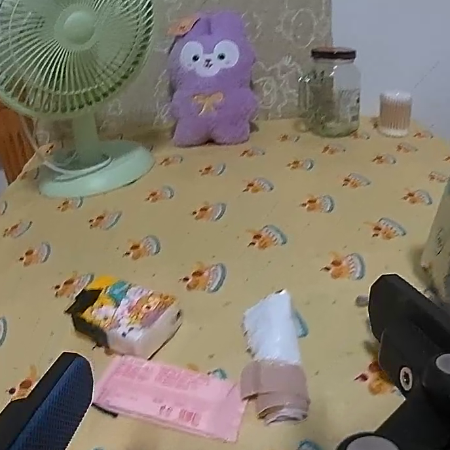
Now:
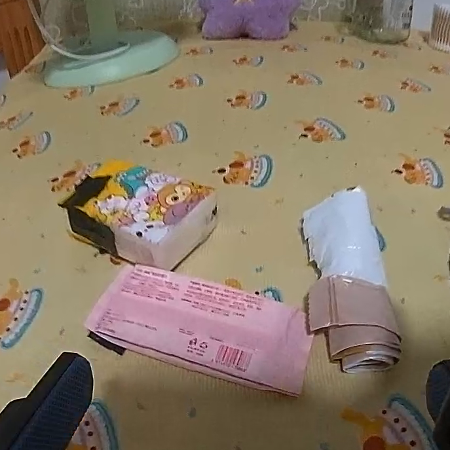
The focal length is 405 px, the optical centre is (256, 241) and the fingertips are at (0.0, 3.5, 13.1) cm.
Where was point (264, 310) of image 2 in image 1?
[211, 385]
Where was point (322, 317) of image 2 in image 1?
[251, 388]
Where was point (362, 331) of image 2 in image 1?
[278, 396]
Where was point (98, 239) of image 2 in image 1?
[95, 337]
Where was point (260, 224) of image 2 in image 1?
[212, 322]
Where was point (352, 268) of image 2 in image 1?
[274, 353]
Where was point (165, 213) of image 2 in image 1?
[142, 318]
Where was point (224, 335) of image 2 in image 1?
[184, 402]
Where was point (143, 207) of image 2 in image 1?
[126, 314]
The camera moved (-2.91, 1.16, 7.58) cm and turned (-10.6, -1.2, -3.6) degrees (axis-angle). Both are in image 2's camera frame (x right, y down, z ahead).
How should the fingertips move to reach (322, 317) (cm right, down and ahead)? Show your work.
In image 1: (251, 388)
Lens distortion: small
With the camera's turn undone = (251, 388) rotated by (10.6, 1.2, 3.6) degrees = (253, 307)
Parallax in x = 253 - 322 = -69 px
Pixels from centre = 253 - 256 = -3 px
Depth = (focal length · move right - pixels from centre · move ahead) / parallax = (405 · (-2.91) - (-3) · 7.58) / (-69) = (-1178.55 - (-22.74)) / (-69) = -1155.81 / (-69) = 16.8 cm
Right of the camera = (x - centre x) · depth / focal length = (322 - 256) · 16.8 / 405 = 2.7 cm
Down from the camera = (y - centre y) · depth / focal length = (317 - 241) · 16.8 / 405 = 3.2 cm
From the fingertips = (right, down, depth) - fingertips = (2.7, 3.2, 16.8) - (0.0, 3.5, 13.1) = (2.7, -0.3, 3.7) cm
Is that point where the fingertips would close? no
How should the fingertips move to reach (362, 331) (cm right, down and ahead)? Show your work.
In image 1: (278, 396)
Lens distortion: small
With the camera's turn undone = (278, 396) rotated by (10.6, 1.2, 3.6) degrees = (278, 316)
Parallax in x = 278 - 362 = -84 px
Pixels from centre = 278 - 256 = 22 px
Depth = (focal length · move right - pixels from centre · move ahead) / parallax = (405 · (-2.91) - 22 · 7.58) / (-84) = (-1178.55 - 166.76) / (-84) = -1345.31 / (-84) = 16.0 cm
Right of the camera ≈ 4.4 cm
Down from the camera ≈ 3.7 cm
From the fingertips = (right, down, depth) - fingertips = (4.4, 3.7, 16.0) - (0.0, 3.5, 13.1) = (4.4, 0.2, 2.9) cm
Is that point where the fingertips would close? no
